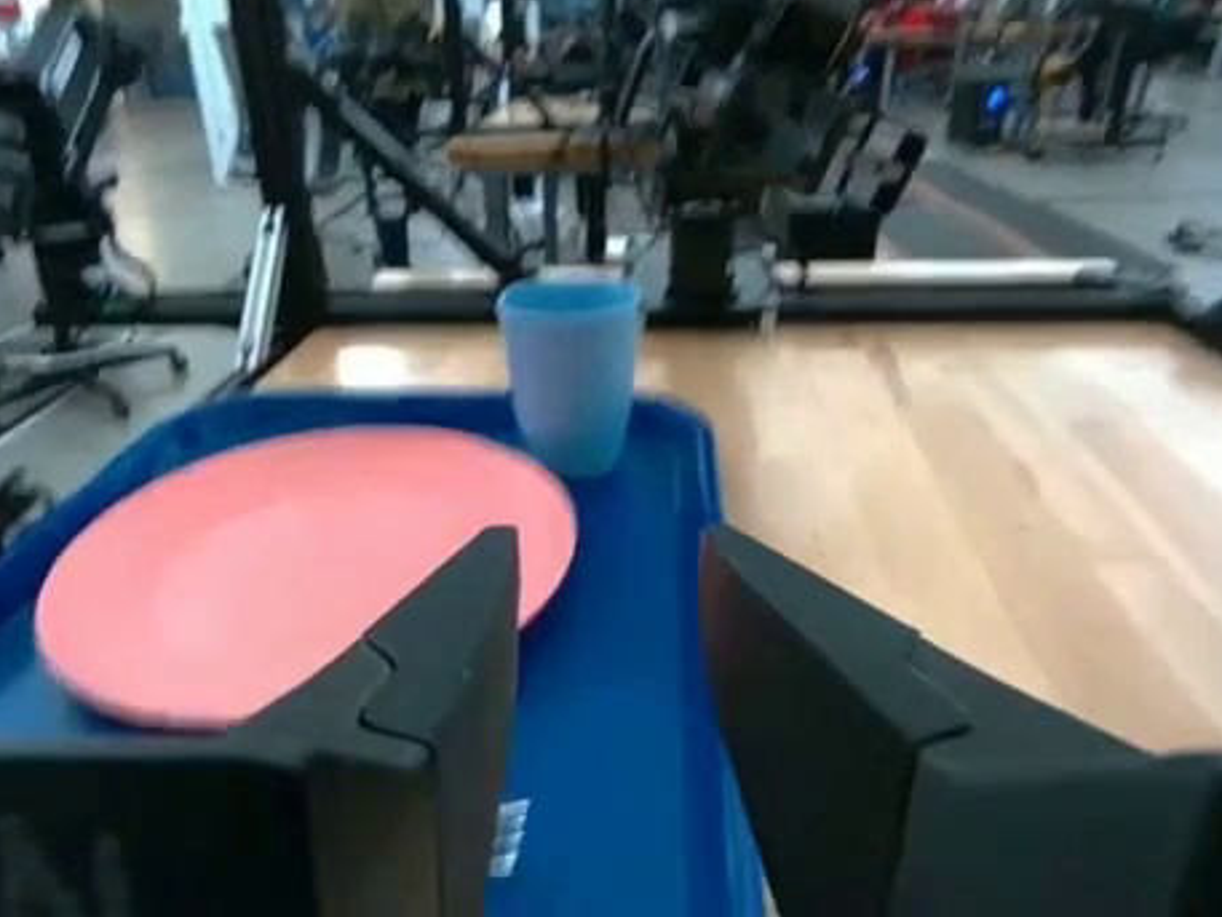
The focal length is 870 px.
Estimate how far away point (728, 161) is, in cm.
52.9
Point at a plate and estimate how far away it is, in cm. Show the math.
Location: (225, 581)
Edge pixels: (41, 652), (554, 476)
Span in the image = sqrt((554 - 41)^2 + (652 - 476)^2) = 542 px
True span: about 23.3 cm
Distance = focal length * true span / span in the image = 870 * 23.3 / 542 = 37.4 cm
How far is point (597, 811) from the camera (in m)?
0.27
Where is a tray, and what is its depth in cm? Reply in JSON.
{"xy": [637, 840], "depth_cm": 25.9}
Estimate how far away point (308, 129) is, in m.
0.75
